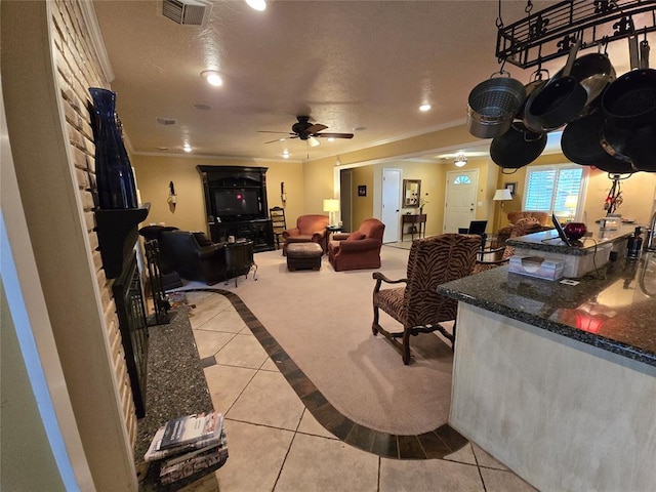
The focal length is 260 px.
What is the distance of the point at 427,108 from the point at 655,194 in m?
3.87

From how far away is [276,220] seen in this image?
7.78 meters

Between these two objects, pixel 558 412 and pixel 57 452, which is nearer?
pixel 57 452

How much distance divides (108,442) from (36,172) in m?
1.01

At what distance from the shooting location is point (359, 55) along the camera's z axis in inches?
79.0

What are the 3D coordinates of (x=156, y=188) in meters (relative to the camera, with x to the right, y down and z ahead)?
(-4.05, -1.37, 6.21)

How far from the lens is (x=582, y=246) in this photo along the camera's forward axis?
1.55 metres

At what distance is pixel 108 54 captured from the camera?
1.93m

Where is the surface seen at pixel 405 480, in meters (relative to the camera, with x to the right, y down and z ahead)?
(0.40, 1.20, 1.34)

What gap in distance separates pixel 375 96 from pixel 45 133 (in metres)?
2.78

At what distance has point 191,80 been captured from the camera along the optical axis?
2.40 m

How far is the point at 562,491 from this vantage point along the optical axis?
122cm

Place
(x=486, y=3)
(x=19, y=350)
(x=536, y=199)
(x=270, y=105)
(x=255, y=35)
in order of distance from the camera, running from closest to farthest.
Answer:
(x=19, y=350) < (x=486, y=3) < (x=255, y=35) < (x=270, y=105) < (x=536, y=199)

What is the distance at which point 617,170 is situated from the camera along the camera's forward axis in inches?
61.6

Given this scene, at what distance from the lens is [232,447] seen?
5.02ft

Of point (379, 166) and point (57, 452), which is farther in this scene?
point (379, 166)

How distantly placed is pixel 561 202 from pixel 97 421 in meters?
8.70

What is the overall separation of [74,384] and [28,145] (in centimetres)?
81

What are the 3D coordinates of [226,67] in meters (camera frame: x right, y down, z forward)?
(-0.83, -1.46, 2.15)

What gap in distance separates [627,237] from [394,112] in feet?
8.54

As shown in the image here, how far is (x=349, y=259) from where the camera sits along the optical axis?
493 centimetres

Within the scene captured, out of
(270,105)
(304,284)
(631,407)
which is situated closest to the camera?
(631,407)

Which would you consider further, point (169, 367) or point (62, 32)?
point (169, 367)
